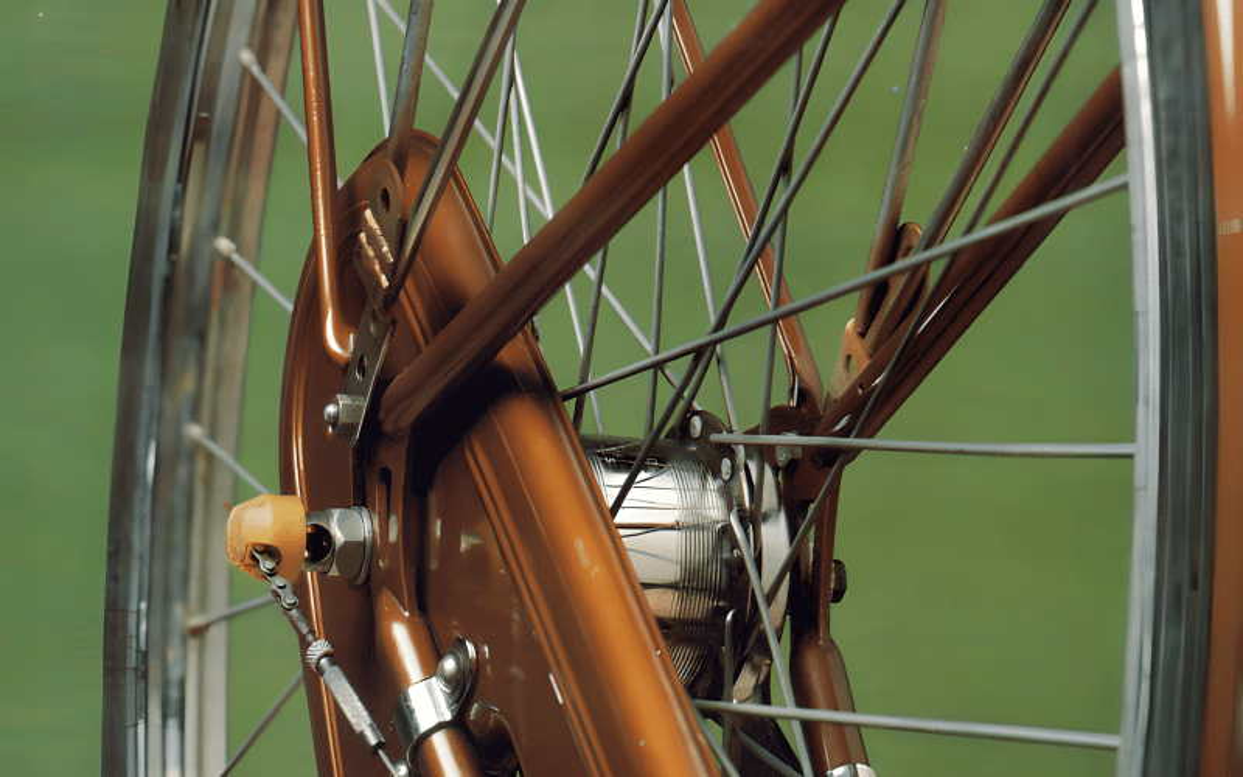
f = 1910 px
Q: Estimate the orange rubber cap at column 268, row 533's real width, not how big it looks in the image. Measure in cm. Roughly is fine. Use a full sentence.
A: The true width of the orange rubber cap at column 268, row 533 is 2 cm.
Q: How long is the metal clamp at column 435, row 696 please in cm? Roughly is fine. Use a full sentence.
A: Measured end to end, the metal clamp at column 435, row 696 is approximately 3 cm.
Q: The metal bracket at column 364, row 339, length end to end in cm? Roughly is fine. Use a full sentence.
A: At full length, the metal bracket at column 364, row 339 measures close to 7 cm.
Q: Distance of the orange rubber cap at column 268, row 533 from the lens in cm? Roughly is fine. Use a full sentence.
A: Looking through the camera, the orange rubber cap at column 268, row 533 is about 51 cm away.
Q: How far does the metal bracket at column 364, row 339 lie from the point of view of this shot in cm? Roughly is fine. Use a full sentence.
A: The camera is separated from the metal bracket at column 364, row 339 by 53 cm.
